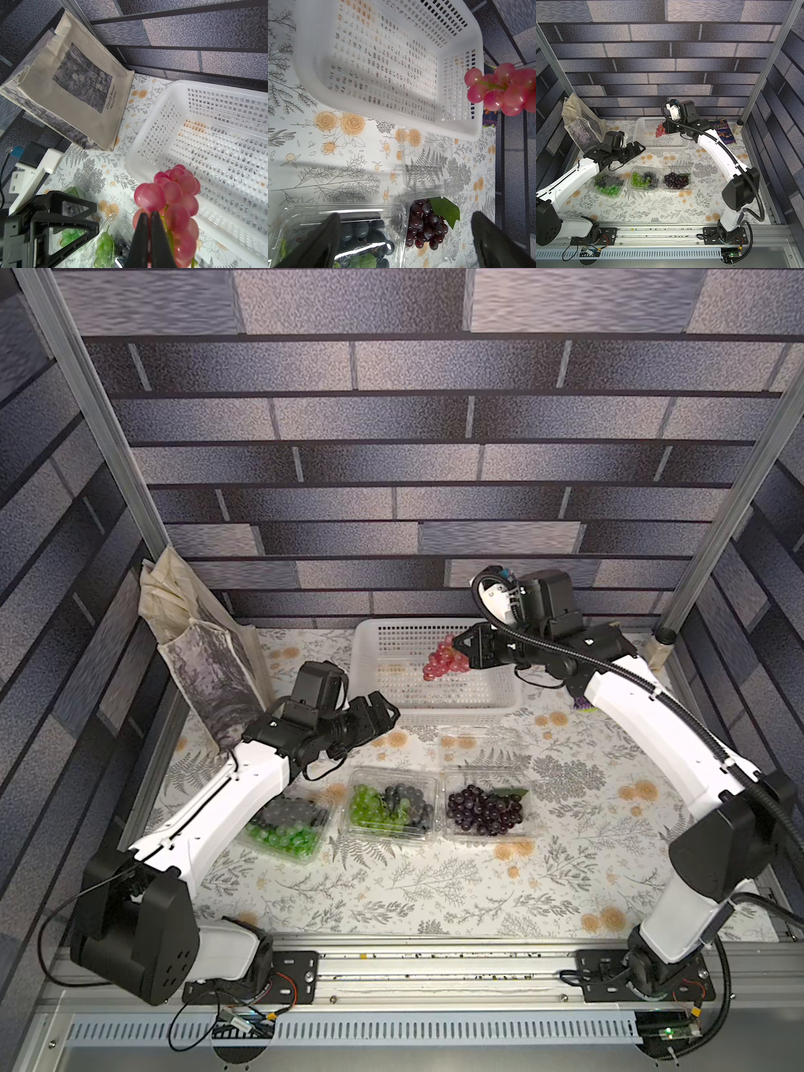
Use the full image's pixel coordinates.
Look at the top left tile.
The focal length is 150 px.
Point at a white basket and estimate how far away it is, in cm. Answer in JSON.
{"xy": [209, 89], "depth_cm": 35.3}
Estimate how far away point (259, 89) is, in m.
0.414
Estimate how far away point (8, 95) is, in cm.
38.4
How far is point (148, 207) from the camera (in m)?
0.098
